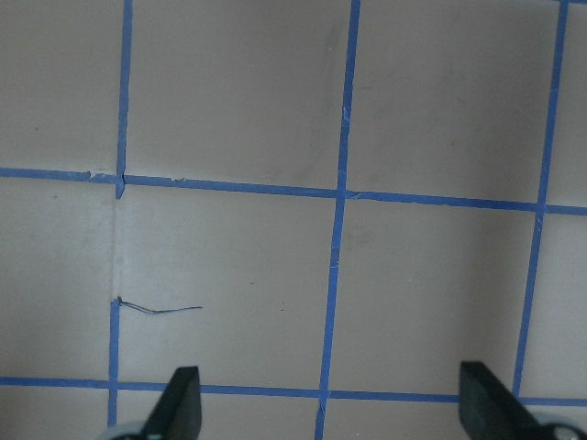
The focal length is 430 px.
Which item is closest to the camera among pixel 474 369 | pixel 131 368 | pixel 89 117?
pixel 474 369

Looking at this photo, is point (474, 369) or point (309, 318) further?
point (309, 318)

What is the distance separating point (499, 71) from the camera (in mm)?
483

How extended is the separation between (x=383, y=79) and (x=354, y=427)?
1.355 feet

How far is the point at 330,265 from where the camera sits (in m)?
0.495

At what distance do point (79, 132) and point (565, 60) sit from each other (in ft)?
1.812

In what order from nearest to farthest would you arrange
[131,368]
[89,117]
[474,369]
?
1. [474,369]
2. [89,117]
3. [131,368]

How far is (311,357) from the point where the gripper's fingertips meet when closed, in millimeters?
362

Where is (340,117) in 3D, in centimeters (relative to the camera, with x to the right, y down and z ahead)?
(5.1, -11.5, 47.8)

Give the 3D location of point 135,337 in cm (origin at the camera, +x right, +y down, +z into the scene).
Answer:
(-18.5, 13.6, 49.2)

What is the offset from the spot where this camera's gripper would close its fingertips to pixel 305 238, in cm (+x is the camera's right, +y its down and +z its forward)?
(0.0, -3.6, 33.0)

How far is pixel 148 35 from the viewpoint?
458 mm

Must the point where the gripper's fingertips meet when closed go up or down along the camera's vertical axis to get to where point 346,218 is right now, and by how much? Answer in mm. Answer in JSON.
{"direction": "up", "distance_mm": 59}

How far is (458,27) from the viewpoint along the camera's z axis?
47.5cm

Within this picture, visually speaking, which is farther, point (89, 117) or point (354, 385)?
point (354, 385)

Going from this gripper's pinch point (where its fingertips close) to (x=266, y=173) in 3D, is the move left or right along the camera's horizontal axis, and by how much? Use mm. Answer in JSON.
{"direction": "left", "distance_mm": 44}

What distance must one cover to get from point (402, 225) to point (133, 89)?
33.6 centimetres

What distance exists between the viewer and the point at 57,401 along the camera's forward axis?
49.5cm

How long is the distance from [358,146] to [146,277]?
0.283 m

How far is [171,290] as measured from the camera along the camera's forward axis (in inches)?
19.23

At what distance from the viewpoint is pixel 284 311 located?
0.498 m

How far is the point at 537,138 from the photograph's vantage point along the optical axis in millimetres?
494

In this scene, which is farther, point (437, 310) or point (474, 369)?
point (437, 310)

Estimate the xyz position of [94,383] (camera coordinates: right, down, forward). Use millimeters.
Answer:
(-234, 190, 495)

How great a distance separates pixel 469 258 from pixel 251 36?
35.5cm

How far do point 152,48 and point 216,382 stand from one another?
385 millimetres

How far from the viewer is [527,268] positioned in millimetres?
509
